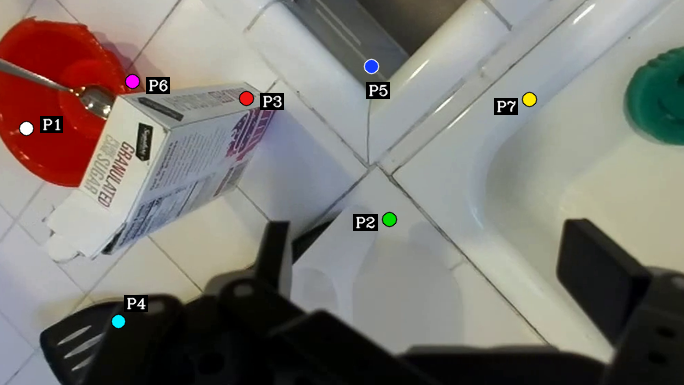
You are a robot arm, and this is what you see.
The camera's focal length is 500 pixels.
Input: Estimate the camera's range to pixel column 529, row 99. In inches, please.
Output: 15.3 in.
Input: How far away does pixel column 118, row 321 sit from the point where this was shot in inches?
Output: 4.1 in.
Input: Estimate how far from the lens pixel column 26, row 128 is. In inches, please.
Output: 18.6 in.
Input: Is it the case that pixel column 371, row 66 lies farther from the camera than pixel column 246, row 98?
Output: Yes.
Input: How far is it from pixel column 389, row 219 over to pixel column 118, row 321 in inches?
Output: 13.7 in.
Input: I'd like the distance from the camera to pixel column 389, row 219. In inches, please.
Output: 17.3 in.
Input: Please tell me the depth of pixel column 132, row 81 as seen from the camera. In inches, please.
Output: 18.2 in.
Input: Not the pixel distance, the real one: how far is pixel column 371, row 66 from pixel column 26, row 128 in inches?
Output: 13.3 in.
